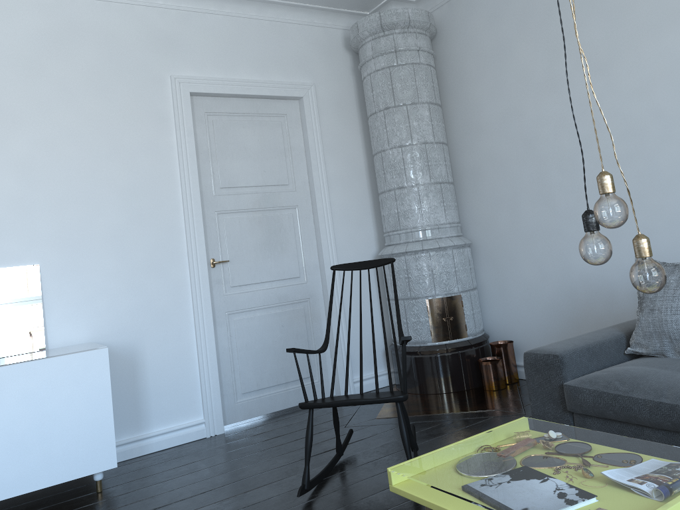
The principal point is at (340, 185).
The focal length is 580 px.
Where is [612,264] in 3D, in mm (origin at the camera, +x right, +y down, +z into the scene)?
(1697, 494, 3641)

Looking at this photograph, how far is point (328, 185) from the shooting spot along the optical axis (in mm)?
4683

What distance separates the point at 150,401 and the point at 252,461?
877 mm

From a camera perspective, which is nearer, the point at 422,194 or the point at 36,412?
the point at 36,412

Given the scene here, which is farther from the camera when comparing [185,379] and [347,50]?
[347,50]

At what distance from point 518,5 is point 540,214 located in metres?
1.49

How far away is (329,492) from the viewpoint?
2.64m

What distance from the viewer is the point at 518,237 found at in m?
4.25

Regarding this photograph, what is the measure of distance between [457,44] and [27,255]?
11.2 ft

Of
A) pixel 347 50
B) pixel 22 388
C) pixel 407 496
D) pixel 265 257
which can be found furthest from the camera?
pixel 347 50

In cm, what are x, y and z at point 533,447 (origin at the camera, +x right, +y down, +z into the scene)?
(315, 427, 952)

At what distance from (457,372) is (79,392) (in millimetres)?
2471

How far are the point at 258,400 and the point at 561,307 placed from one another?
2195 millimetres

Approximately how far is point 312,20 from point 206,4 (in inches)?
36.0

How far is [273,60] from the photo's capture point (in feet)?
15.2

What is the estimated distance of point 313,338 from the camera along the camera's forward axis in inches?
175

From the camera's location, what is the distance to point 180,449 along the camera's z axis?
11.9 feet

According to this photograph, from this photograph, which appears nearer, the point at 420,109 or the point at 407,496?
the point at 407,496

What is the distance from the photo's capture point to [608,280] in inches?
144

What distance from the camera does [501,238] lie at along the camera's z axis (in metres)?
4.39

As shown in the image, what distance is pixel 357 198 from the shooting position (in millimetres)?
4809

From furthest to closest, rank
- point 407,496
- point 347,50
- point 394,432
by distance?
1. point 347,50
2. point 394,432
3. point 407,496

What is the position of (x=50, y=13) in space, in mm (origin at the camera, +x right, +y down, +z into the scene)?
(-1882, -1117, 3806)
